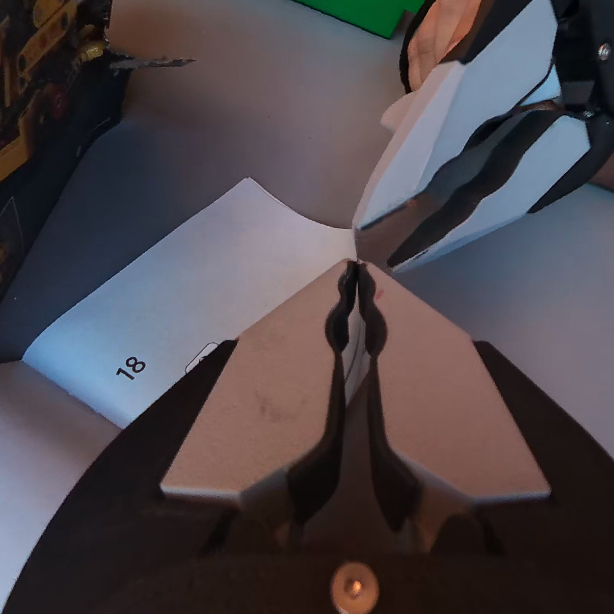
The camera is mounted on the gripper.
**Checking: how far is the table near (x=251, y=89) from my camera right now? Use a full sentence.**
Looking through the camera, the table near (x=251, y=89) is about 24.1 cm away.

**Estimate the distance from the camera to the booklet near (x=187, y=279). Use a full sentence.**
The distance between the lens and the booklet near (x=187, y=279) is 17.5 cm.

**Guess how far the surface at (x=375, y=3) is from the lens. Use a full sentence.**
Relative to the camera, the surface at (x=375, y=3) sits at a depth of 28.3 cm.

**What is the distance between the camera and the surface at (x=23, y=146)? Tell me briefly.**
The surface at (x=23, y=146) is at a depth of 13.0 cm.

**Estimate depth: the surface at (x=464, y=108). Use a full sentence.**
From the viewpoint of this photo, the surface at (x=464, y=108) is 13.5 cm away.

**delta depth the surface at (x=514, y=353) vs the surface at (x=223, y=415)? Use a full sentence.**
The surface at (x=514, y=353) is more remote from the camera than the surface at (x=223, y=415) by 12.2 cm.

